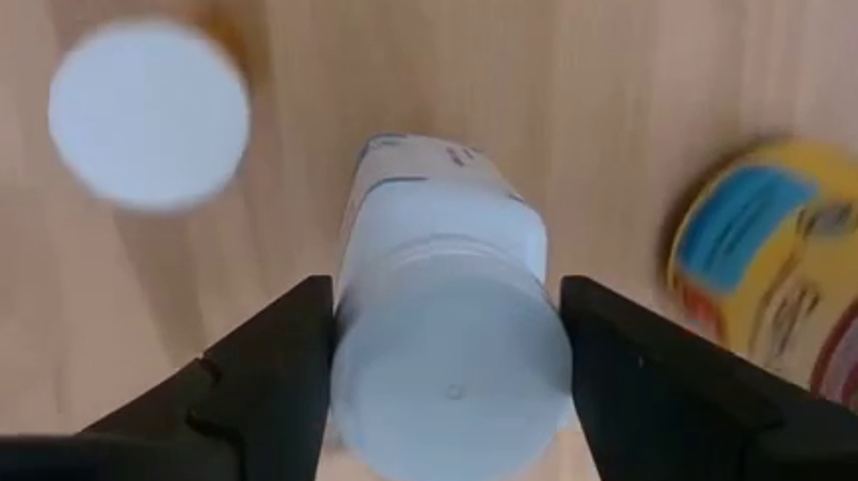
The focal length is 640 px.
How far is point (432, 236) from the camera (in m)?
0.11
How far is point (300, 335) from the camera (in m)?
0.08
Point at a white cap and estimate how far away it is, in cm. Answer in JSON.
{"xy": [149, 97], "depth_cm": 14.8}
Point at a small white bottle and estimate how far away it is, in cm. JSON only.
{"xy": [452, 347], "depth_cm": 9.4}
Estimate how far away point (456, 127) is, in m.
0.19
